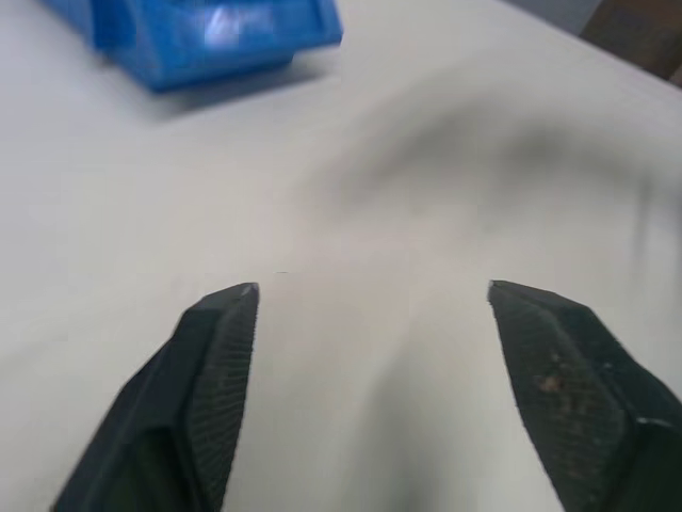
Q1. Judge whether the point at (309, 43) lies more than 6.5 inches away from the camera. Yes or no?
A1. yes

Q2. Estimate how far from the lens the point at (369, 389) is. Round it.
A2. 5 inches

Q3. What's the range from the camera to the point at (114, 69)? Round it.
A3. 8 inches

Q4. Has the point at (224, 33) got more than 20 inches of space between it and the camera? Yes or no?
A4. no

